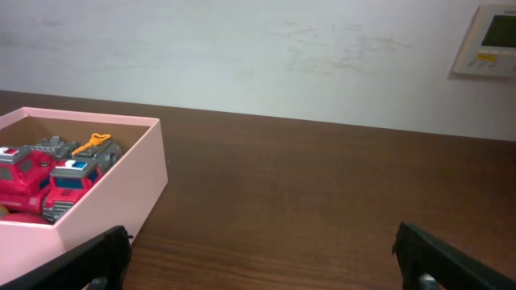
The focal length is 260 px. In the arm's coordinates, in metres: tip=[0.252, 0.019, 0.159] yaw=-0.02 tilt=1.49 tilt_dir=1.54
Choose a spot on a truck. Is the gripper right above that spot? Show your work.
Truck: at (77, 172)
Going straight down, the gripper lands: below the image
Gap right in the image ≈ -0.189 m
Gap up in the image ≈ 0.167 m
Image right, in the arm's axes = (cos(yaw), sin(yaw)) = (cos(-0.02), sin(-0.02)) = (1.000, -0.020)
Image up, in the arm's axes = (-sin(yaw), cos(yaw)) = (0.020, 1.000)
Move = gap right × image right + gap up × image up = -0.189 × (1.000, -0.020) + 0.167 × (0.020, 1.000) = (-0.186, 0.171) m
Target = tip + move = (0.252, 0.019) + (-0.186, 0.171) = (0.066, 0.190) m
Length of the move = √((-0.186)² + 0.171²) = 0.253 m
Lined up (within 0.02 m)? 0.253 ≥ 0.02, so no
